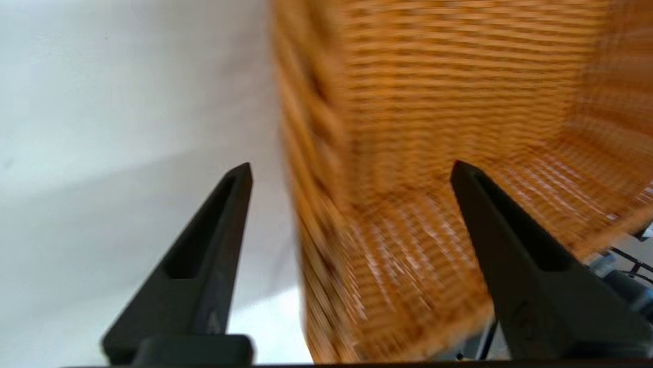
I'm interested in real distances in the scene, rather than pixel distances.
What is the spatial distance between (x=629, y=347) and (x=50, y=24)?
0.182 metres

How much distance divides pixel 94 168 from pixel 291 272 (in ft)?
0.431

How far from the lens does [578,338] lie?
2.40 inches

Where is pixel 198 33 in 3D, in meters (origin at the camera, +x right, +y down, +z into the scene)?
(-0.053, -0.062, 0.137)

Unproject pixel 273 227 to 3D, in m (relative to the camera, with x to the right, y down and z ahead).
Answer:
(-0.032, 0.027, 0.202)

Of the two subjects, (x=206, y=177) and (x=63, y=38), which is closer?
(x=63, y=38)

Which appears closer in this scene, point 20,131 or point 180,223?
point 20,131

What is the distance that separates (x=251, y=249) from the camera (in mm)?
202

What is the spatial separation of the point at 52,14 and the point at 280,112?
92 mm

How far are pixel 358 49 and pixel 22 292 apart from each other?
196 millimetres

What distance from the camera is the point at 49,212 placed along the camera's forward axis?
0.142 metres

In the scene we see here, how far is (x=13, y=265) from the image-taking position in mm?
144

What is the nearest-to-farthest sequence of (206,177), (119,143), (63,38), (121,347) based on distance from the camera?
(121,347) < (63,38) < (119,143) < (206,177)

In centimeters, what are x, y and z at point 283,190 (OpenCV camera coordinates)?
(-2.5, 0.4, 19.3)

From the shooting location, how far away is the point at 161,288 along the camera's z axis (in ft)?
0.237

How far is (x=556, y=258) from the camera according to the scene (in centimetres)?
8.0

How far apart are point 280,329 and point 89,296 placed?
0.129 metres

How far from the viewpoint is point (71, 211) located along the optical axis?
145 mm

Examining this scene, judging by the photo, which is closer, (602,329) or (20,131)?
(602,329)

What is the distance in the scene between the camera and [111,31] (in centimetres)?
12.4

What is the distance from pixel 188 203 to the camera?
6.66 inches

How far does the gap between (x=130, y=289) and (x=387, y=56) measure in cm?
18.7

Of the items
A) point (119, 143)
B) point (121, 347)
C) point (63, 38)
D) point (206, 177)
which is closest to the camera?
point (121, 347)
